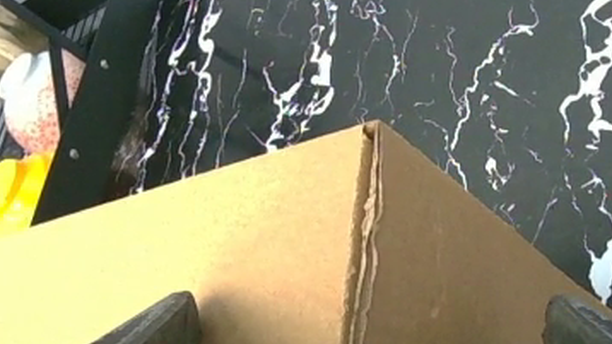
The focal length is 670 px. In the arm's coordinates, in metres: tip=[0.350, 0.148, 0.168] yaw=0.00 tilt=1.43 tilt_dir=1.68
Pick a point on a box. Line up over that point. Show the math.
Box: pixel (370, 303)
Spot straight below the gripper: (371, 311)
Error right in the picture: about 0.014 m
Error up in the picture: about -0.008 m
Picture right, in the arm's axes = (cos(yaw), sin(yaw)) = (cos(0.00), sin(0.00)) = (1.000, 0.000)
Picture up, in the arm's axes = (-sin(yaw), cos(yaw)) = (0.000, 1.000)
Move = error right * picture right + error up * picture up = 0.014 * (1.000, 0.000) + (-0.008) * (0.000, 1.000) = (0.014, -0.008) m
Goal = tip + move = (0.350, 0.148) + (0.014, -0.008) = (0.364, 0.140) m
Distance to move = sqrt(0.014^2 + (-0.008)^2) = 0.016 m
Lined up before the move (within 0.02 m)? 0.016 < 0.02, so yes
